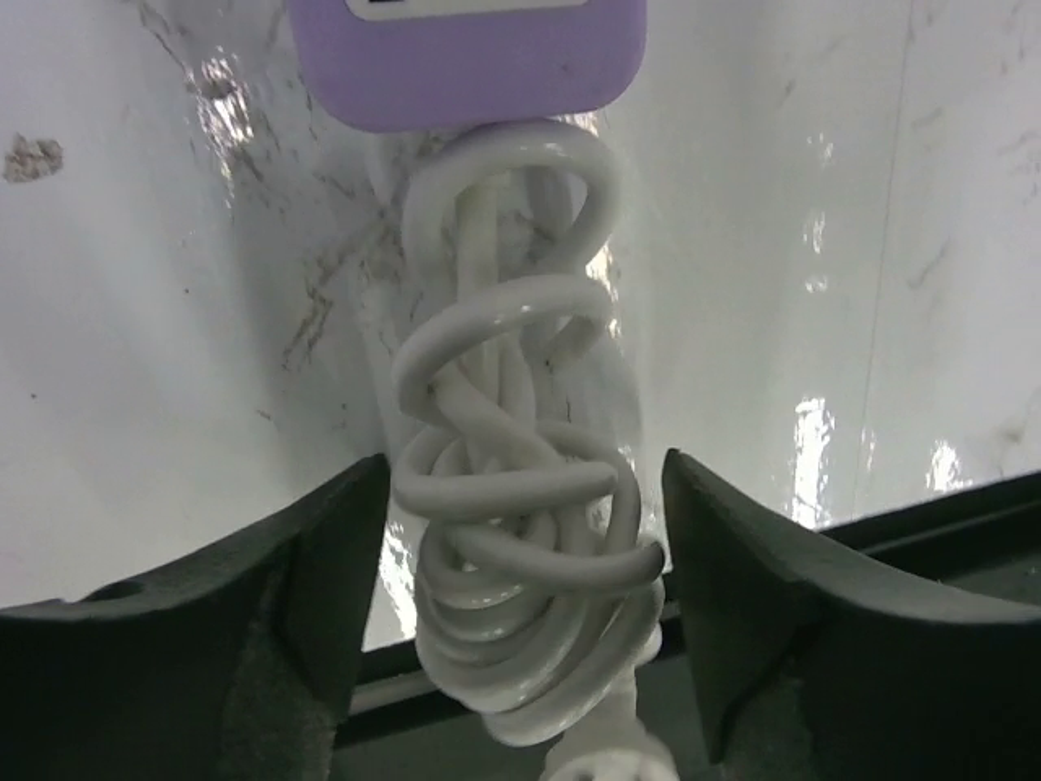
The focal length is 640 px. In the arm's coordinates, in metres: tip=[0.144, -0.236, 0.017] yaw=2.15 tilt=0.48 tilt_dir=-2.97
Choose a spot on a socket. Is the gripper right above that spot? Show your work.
Socket: at (472, 65)
Going straight down, the gripper lands at: (522, 472)
Error right in the image ~ -0.012 m
Error up in the image ~ 0.084 m
Image right, in the arm's axes = (cos(yaw), sin(yaw)) = (cos(2.15), sin(2.15)) = (-0.547, 0.837)
Image up, in the arm's axes = (-sin(yaw), cos(yaw)) = (-0.837, -0.547)
Move = error right * image right + error up * image up = -0.012 * (-0.547, 0.837) + 0.084 * (-0.837, -0.547) = (-0.064, -0.056) m
Target = tip + move = (0.144, -0.236) + (-0.064, -0.056) = (0.080, -0.292) m
Length of the move = sqrt((-0.064)**2 + (-0.056)**2) = 0.085 m
Lined up (within 0.02 m)? 0.085 >= 0.02, so no
